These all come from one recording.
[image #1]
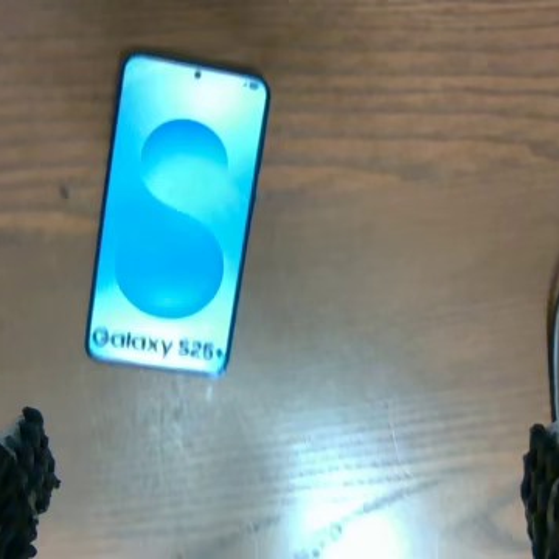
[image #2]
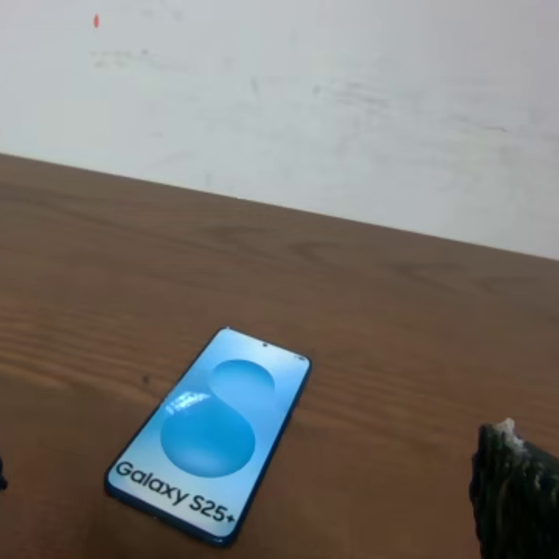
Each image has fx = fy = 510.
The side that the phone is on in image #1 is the left.
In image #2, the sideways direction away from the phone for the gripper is right.
